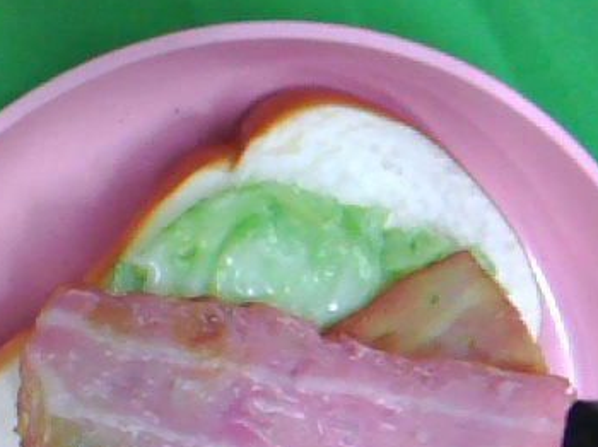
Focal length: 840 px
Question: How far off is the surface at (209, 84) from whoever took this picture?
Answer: 19.6 cm

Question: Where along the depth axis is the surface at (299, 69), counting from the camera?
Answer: 19.8 cm

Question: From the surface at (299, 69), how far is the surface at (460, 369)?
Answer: 7.9 cm

